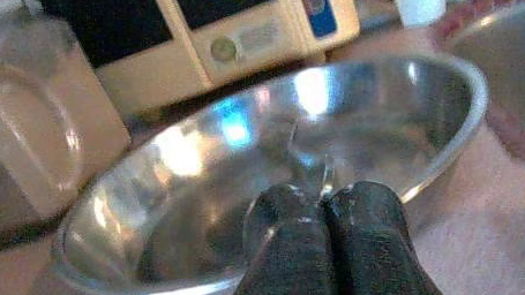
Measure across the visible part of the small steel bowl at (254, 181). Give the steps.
Actual span ≈ 17.2 cm
Endpoints: (55, 246), (485, 107)
Span in pixels = √((485 − 55)² + (246 − 107)²) = 452 px
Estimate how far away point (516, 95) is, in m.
0.394
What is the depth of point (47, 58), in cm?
27.8
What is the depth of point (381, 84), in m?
0.233
